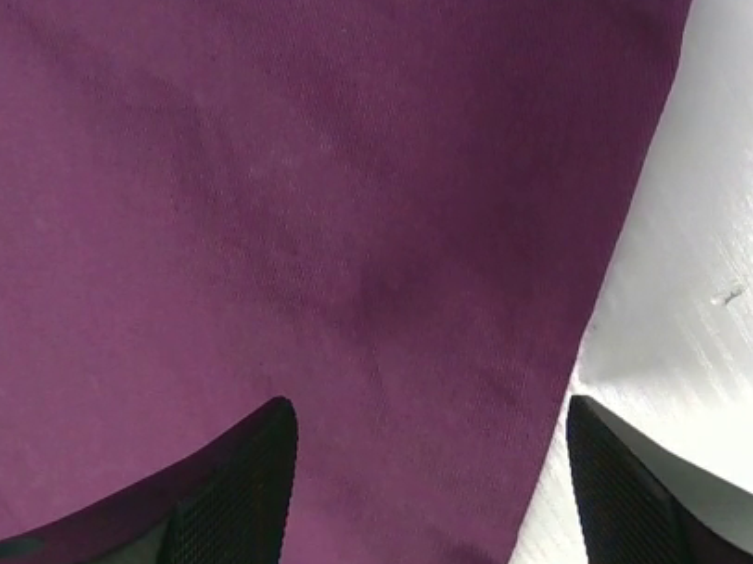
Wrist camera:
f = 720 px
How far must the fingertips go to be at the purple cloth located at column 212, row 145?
7.3 cm
